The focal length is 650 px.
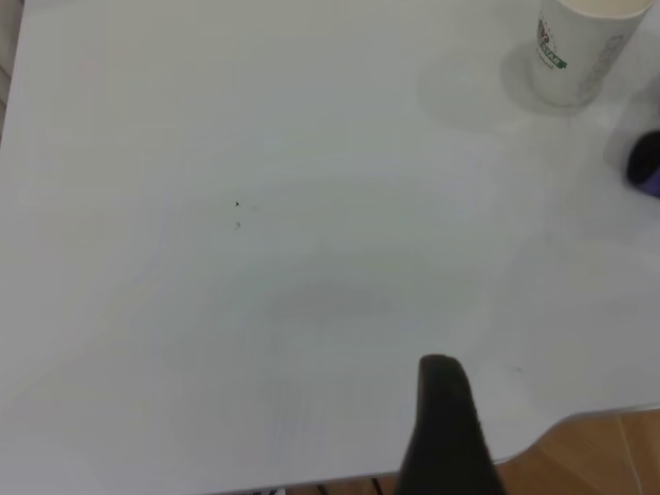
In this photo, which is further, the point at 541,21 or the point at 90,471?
the point at 541,21

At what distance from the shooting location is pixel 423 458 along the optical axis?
3.62 inches

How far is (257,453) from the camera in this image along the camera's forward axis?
0.469m

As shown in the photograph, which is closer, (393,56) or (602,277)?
(602,277)

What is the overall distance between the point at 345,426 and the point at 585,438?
3.013 ft

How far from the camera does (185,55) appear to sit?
637 mm

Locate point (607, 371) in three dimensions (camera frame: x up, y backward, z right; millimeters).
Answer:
(-91, -476, 204)

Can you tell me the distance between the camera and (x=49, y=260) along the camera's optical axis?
54.9 cm

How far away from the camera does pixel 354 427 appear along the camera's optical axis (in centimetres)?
47.2

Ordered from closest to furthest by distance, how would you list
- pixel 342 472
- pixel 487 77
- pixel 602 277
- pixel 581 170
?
pixel 342 472 < pixel 602 277 < pixel 581 170 < pixel 487 77

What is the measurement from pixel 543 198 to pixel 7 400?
453 mm

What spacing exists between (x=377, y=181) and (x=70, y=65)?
32.7 centimetres

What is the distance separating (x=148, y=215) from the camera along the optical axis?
562mm

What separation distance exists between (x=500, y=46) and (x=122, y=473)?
491mm

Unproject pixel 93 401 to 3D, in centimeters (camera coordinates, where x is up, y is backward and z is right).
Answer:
(-11.6, -49.4, -17.8)

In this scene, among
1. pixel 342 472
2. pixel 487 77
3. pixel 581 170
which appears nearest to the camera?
pixel 342 472

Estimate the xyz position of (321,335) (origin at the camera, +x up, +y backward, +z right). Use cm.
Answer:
(-6.9, -50.3, -0.7)

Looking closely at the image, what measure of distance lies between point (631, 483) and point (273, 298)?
0.980 metres

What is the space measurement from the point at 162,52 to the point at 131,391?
0.334 m

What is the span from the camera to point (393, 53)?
621 mm

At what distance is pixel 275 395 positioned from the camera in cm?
48.6

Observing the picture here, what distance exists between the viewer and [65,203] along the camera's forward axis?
573mm

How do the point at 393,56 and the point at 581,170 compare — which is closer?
the point at 581,170
